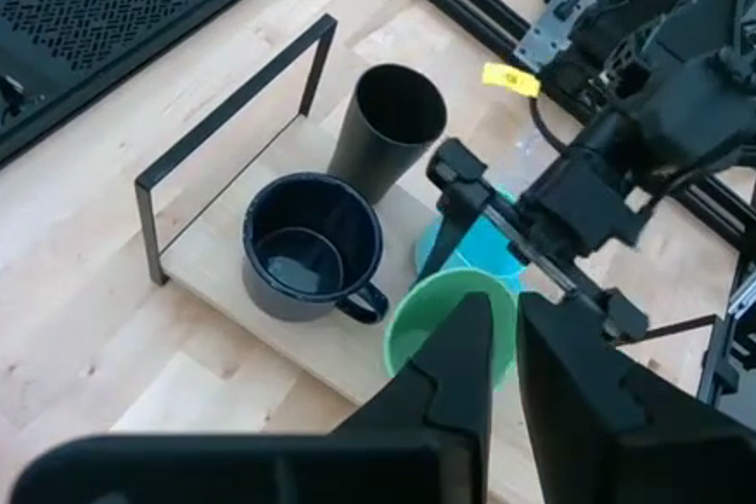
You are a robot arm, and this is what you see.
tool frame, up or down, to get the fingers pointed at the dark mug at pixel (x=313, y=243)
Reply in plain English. For pointing at the dark mug at pixel (x=313, y=243), the required vertical shift in the gripper's frame is down.
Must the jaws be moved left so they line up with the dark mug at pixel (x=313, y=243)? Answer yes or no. Yes.
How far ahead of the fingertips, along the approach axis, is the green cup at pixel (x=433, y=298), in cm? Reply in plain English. The along-axis distance from the fingertips to the green cup at pixel (x=433, y=298) works out to 23.0 centimetres.
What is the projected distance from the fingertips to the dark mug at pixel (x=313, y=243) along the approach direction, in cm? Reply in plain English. The along-axis distance from the fingertips to the dark mug at pixel (x=313, y=243) works out to 36.5 centimetres.
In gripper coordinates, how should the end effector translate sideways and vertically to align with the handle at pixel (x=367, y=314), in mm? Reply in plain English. Aligning the claw with the handle at pixel (x=367, y=314) in the gripper's own frame takes 82 millimetres left and 171 millimetres down.
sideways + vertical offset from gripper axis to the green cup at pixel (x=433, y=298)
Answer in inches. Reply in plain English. The sideways and vertical offset from the gripper's axis to the green cup at pixel (x=433, y=298) is 1.0 inches left and 4.5 inches down.
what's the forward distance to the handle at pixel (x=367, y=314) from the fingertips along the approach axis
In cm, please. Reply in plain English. The forward offset of the handle at pixel (x=367, y=314) from the gripper's fingertips along the approach axis is 31.0 centimetres.
